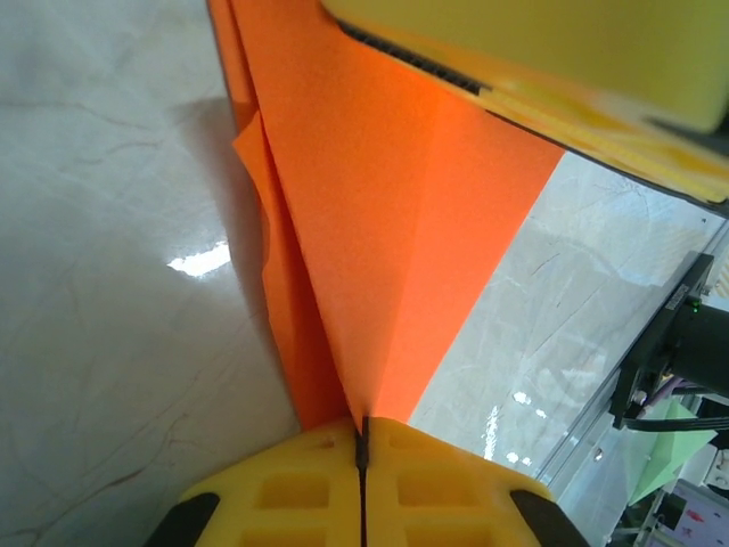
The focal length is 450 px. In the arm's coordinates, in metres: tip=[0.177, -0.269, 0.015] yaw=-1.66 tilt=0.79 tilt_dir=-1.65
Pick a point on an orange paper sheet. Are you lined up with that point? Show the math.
Orange paper sheet: pixel (406, 190)
Going straight down, the gripper lands at: (353, 437)
Offset right in the picture ≈ 0.010 m
Offset up in the picture ≈ 0.051 m
Picture right, in the arm's axes = (cos(yaw), sin(yaw)) = (cos(-1.66), sin(-1.66)) = (-0.089, -0.996)
Picture up, in the arm's axes = (-sin(yaw), cos(yaw)) = (0.996, -0.089)
Move = offset right * picture right + offset up * picture up = 0.010 * (-0.089, -0.996) + 0.051 * (0.996, -0.089) = (0.050, -0.014) m
Goal = tip + move = (0.177, -0.269) + (0.050, -0.014) = (0.227, -0.283) m
Length of the move = sqrt(0.050^2 + (-0.014)^2) = 0.052 m
Lined up (within 0.02 m)? 0.052 >= 0.02, so no
